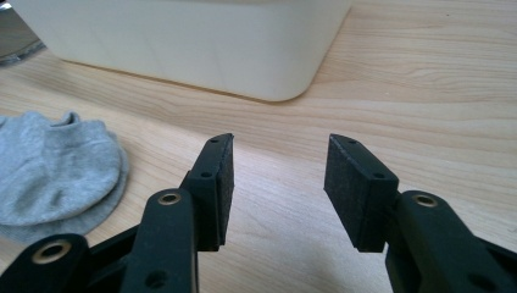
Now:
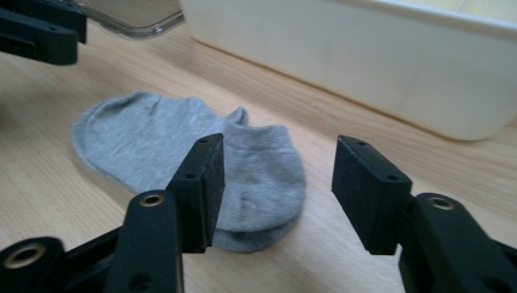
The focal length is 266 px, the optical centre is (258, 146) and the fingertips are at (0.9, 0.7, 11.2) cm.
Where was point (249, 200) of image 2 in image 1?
[66, 195]
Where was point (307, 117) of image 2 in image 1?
[151, 110]
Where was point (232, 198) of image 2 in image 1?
[45, 195]
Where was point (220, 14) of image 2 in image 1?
[60, 28]
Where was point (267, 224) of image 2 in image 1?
[73, 210]
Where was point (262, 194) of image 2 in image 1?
[81, 186]
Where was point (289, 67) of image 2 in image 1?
[135, 67]
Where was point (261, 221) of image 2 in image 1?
[68, 209]
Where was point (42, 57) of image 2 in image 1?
out of view
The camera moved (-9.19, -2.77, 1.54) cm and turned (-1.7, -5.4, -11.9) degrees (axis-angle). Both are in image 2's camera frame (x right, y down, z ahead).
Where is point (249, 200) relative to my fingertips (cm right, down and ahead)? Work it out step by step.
In image 1: (66, 195)
Lens distortion: small
Without the rotation = (66, 195) rotated by (1.7, 5.4, 11.9) degrees = (97, 149)
Disparity in x = 97 − 249 = -152 px
Pixels from centre = 97 − 258 = -161 px
Depth = (focal length × move right − pixels from centre × move ahead) / disparity = (266 × (-9.19) − (-161) × 1.54) / (-152) = (-2444.54 − (-247.94)) / (-152) = -2196.6 / (-152) = 14.5 cm
Right of the camera = (x − centre x) × depth / focal length = (249 − 258) × 14.5 / 266 = -0.5 cm
Down from the camera = (y − centre y) × depth / focal length = (200 − 146) × 14.5 / 266 = 2.9 cm
From the fingertips = (right, down, depth) − fingertips = (-0.5, 2.9, 14.5) − (0.9, 0.7, 11.2) = (-1.4, 2.2, 3.3) cm
Between the fingers? no
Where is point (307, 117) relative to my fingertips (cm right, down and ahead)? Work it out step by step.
In image 1: (151, 110)
Lens distortion: small
Without the rotation = (151, 110) rotated by (1.7, 5.4, 11.9) degrees = (189, 85)
Disparity in x = 189 − 307 = -118 px
Pixels from centre = 189 − 258 = -69 px
Depth = (focal length × move right − pixels from centre × move ahead) / disparity = (266 × (-9.19) − (-69) × 1.54) / (-118) = (-2444.54 − (-106.26)) / (-118) = -2338.28 / (-118) = 19.8 cm
Right of the camera = (x − centre x) × depth / focal length = (307 − 258) × 19.8 / 266 = 3.6 cm
Down from the camera = (y − centre y) × depth / focal length = (117 − 146) × 19.8 / 266 = -2.2 cm
From the fingertips = (right, down, depth) − fingertips = (3.6, -2.2, 19.8) − (0.9, 0.7, 11.2) = (2.7, -2.9, 8.6) cm
Between the fingers? no
